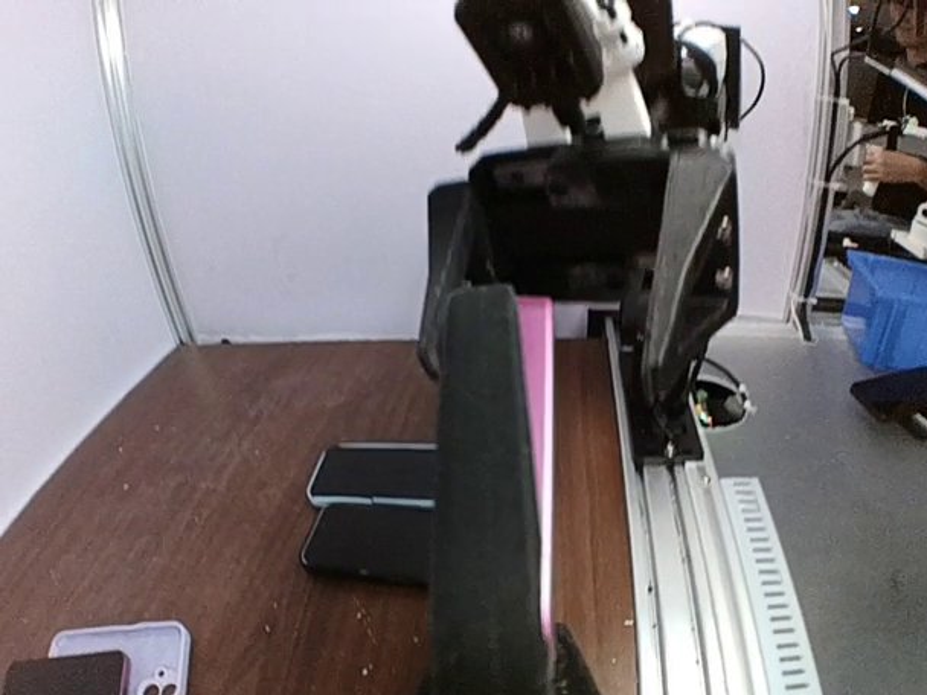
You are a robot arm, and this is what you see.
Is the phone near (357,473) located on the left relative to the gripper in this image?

Yes

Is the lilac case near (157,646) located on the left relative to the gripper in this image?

Yes

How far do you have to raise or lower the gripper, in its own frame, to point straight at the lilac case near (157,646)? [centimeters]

Down by 23.2 cm.

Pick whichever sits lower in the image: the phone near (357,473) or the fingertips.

The fingertips.

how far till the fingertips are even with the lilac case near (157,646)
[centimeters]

Approx. 12.8 cm.

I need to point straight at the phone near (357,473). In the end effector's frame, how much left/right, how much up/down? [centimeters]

Left by 14.0 cm and down by 18.4 cm.

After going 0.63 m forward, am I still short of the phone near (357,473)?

No

